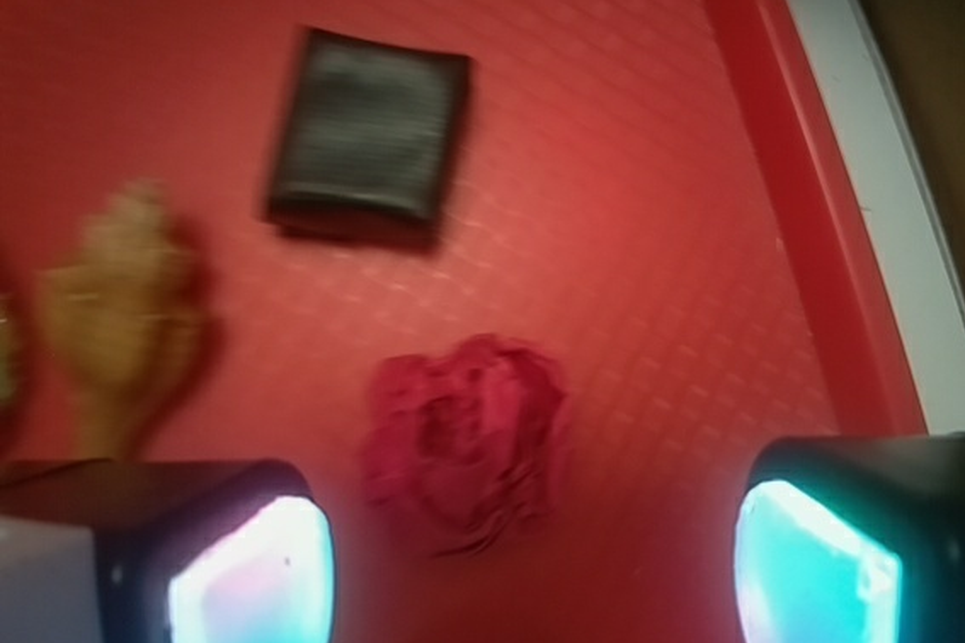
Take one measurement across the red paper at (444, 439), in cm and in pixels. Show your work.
Physical size ≈ 3.8 cm
Endpoints: (371, 427), (552, 459)
Apparent size = √((552 - 371)² + (459 - 427)²) = 184 px
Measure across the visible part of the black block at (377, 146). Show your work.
Physical size ≈ 4.0 cm
Endpoints: (282, 129), (453, 160)
Apparent size = √((453 - 282)² + (160 - 129)²) = 174 px
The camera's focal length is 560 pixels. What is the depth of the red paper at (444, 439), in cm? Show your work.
Depth = focal length × physical size / apparent size = 560 × 3.8 / 184 = 11.6 cm
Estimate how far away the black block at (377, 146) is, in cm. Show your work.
Depth = focal length × physical size / apparent size = 560 × 4.0 / 174 = 12.9 cm
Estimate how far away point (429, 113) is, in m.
0.133
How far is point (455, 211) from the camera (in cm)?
15.2
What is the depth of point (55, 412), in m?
0.130
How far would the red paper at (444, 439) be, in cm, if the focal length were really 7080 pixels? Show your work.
Depth = focal length × physical size / apparent size = 7080 × 3.8 / 184 = 146.2 cm
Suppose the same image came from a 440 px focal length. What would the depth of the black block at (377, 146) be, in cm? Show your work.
Depth = focal length × physical size / apparent size = 440 × 4.0 / 174 = 10.1 cm
